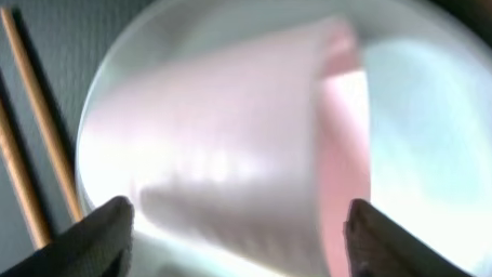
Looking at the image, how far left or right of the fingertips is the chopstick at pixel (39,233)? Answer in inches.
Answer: Left 4.7 in.
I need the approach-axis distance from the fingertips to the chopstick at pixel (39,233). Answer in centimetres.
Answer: 8.1 cm.
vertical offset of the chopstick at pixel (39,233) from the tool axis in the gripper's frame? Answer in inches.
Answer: Down 3.8 in.
